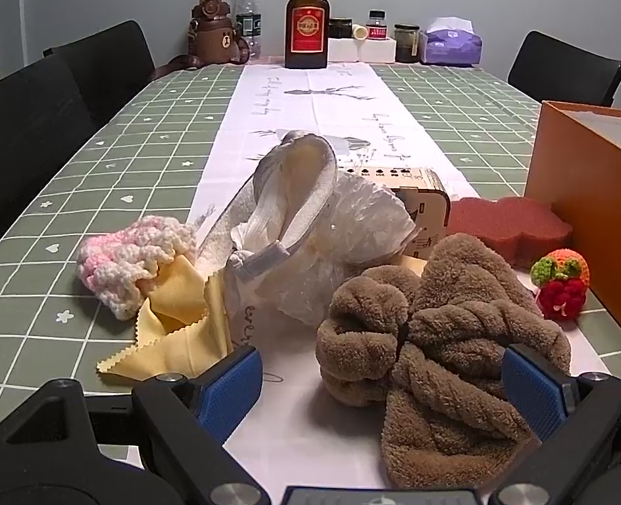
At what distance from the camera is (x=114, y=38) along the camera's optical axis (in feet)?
2.851

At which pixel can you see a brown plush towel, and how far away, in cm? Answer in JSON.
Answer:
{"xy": [439, 343], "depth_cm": 23.0}

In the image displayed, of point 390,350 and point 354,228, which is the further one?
point 354,228

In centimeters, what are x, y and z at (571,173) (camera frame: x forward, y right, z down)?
(37.2, 22.1, -6.7)

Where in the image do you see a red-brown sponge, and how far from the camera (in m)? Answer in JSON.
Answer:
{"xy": [507, 224], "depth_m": 0.375}

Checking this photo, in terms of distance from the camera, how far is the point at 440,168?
0.562 metres

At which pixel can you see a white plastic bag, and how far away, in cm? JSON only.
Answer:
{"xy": [325, 231], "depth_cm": 29.1}

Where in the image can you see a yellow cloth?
(181, 329)

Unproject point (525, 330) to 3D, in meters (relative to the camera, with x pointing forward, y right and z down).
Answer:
(0.217, 0.101, 0.038)

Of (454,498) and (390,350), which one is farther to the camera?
(390,350)

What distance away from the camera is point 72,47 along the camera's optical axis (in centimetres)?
72.3

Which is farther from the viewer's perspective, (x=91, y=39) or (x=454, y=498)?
(x=91, y=39)

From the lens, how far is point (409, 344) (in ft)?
0.774

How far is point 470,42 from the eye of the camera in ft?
3.647

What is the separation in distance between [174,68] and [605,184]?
38.90 inches

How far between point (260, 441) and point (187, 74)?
3.117 feet

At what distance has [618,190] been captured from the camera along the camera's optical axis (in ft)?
1.012

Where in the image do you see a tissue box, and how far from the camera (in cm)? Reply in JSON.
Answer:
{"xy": [450, 39], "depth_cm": 111.6}

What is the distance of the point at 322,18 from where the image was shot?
999 millimetres

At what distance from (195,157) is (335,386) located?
412 millimetres

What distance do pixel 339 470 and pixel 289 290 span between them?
0.387 ft

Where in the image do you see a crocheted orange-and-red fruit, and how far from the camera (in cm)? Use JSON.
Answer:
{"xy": [560, 281], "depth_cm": 30.9}

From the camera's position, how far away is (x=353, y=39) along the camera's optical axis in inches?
43.67
